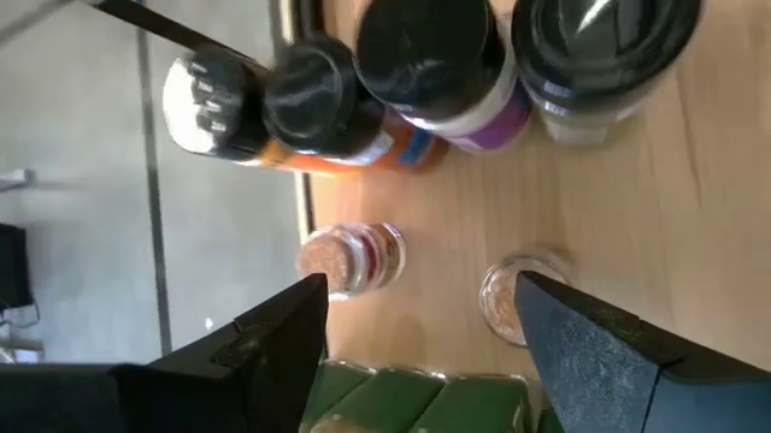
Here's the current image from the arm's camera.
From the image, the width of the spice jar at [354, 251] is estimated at 1.4 inches.
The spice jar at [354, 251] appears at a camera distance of 7.5 inches.
